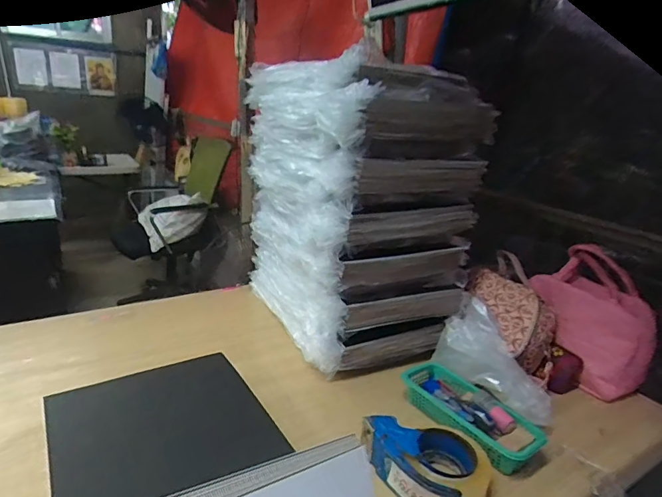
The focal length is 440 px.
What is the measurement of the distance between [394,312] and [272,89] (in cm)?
51.3

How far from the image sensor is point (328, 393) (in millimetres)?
801

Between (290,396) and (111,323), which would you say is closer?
(290,396)

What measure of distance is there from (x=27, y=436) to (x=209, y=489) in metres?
0.454

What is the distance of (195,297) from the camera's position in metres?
1.141

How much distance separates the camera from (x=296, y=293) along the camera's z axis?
0.911 meters

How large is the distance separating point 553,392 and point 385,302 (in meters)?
0.399

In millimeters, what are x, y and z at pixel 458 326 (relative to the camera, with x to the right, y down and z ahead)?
(263, 161, 906)

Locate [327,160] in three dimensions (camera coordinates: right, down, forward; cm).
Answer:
(-0.6, -14.8, 73.8)

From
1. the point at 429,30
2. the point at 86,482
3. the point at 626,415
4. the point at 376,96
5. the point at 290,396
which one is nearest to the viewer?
the point at 86,482

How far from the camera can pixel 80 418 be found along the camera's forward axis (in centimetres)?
56.7

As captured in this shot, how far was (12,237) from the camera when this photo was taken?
83.02 inches

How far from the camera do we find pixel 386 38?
121.8cm

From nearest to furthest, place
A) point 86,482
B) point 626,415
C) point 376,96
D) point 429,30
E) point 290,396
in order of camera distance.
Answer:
point 86,482 → point 376,96 → point 290,396 → point 626,415 → point 429,30

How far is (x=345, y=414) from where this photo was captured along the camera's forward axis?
76.5 centimetres

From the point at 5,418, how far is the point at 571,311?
1.027m

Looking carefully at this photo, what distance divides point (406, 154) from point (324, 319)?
1.070 feet

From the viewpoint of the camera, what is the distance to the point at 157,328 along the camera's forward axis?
0.980 metres

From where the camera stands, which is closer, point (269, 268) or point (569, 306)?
point (569, 306)

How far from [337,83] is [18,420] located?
0.727 m

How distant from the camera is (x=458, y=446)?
2.019ft

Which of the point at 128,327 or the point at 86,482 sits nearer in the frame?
the point at 86,482

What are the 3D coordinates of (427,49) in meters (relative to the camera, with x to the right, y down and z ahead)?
(0.378, -0.777, 1.720)
